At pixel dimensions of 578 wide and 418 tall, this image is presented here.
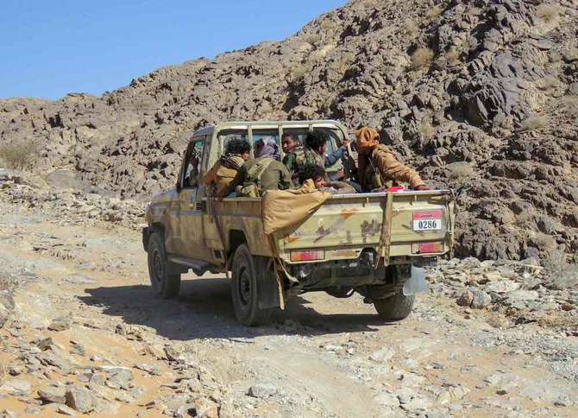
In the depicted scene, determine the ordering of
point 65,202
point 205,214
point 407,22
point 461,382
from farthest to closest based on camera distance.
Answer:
point 407,22
point 65,202
point 205,214
point 461,382

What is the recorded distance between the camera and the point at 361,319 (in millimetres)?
8414

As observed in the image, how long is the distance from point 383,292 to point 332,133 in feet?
7.54

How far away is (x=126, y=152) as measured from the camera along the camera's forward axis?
1222 inches

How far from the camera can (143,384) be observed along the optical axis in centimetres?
562

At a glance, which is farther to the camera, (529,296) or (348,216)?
(529,296)

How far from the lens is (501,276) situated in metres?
10.2

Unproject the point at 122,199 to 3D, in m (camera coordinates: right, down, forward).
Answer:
(-5.71, -0.31, 25.67)

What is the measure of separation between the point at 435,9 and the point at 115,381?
83.2 feet

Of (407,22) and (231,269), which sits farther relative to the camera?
(407,22)

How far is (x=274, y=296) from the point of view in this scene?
741 cm

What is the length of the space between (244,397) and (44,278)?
6.68 meters

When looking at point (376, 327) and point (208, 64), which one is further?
point (208, 64)

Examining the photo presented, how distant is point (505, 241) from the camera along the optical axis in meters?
13.3

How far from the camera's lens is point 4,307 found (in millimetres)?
6566

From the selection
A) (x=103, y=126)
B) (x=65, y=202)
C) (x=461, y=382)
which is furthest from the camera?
(x=103, y=126)

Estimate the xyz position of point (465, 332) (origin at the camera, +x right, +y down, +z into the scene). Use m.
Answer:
(1.76, 1.24, 7.51)

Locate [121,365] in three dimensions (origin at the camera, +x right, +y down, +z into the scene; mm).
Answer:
(-1355, 1265, 6066)

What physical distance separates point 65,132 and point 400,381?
3181cm

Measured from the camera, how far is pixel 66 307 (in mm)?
9008

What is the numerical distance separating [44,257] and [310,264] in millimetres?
7955

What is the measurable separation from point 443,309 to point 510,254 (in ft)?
15.9

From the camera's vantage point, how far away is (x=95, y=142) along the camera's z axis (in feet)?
111
